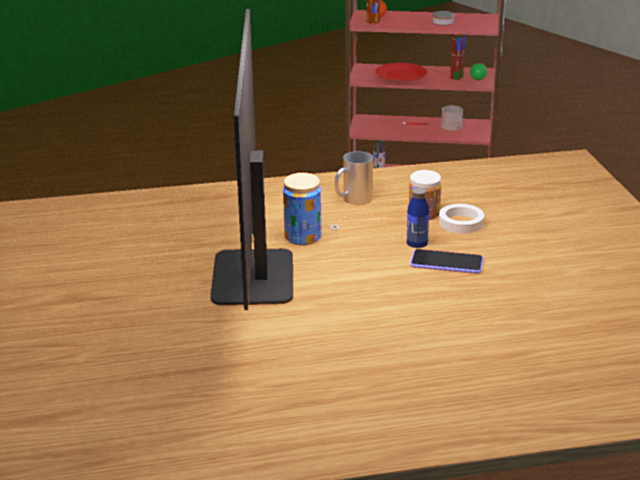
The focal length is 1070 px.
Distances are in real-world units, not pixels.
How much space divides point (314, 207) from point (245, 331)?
38.5 cm

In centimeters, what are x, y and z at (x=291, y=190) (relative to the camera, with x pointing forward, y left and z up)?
(232.0, 6.2, 10.8)

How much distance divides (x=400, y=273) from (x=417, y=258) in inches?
2.51

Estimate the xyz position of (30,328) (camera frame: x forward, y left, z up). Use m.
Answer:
(2.096, 0.568, -0.174)

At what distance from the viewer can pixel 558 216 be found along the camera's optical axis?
8.167ft

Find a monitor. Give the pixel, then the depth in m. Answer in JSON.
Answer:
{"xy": [252, 214], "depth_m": 2.156}

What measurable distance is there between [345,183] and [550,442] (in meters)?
0.957

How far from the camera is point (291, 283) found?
2.217m

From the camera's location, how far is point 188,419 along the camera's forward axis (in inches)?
72.44

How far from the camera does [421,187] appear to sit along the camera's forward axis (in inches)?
95.98

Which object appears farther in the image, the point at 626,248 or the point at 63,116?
the point at 63,116

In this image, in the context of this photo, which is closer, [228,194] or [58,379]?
[58,379]

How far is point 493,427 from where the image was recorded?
71.33 inches

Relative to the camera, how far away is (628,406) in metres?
1.858

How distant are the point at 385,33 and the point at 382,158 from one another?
193.6cm

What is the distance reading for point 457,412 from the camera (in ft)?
6.065

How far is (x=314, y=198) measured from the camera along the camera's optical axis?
91.71 inches

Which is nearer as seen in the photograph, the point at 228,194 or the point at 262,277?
the point at 262,277
